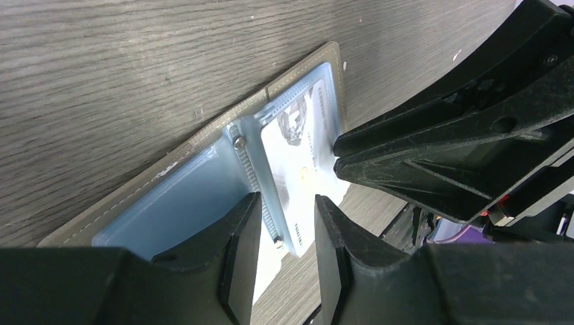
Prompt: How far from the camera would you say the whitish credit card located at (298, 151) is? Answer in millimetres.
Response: The camera is 159 millimetres from the whitish credit card located at (298, 151).

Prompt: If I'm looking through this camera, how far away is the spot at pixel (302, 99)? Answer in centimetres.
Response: Depth: 15.2 centimetres.

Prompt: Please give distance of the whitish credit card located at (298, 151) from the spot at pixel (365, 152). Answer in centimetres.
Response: Just about 3.5 centimetres.

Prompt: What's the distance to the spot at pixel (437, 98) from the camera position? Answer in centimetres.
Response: It's roughly 16.1 centimetres from the lens.

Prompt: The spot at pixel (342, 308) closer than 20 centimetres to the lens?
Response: yep

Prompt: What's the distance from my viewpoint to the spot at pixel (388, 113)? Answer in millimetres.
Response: 172 millimetres or so.

